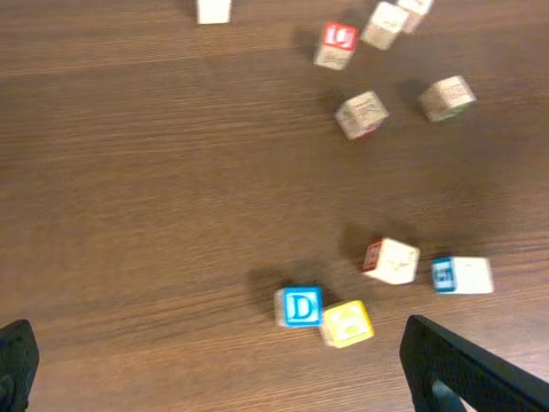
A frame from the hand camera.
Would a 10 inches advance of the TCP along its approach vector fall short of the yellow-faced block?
No.
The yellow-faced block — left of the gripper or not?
No.
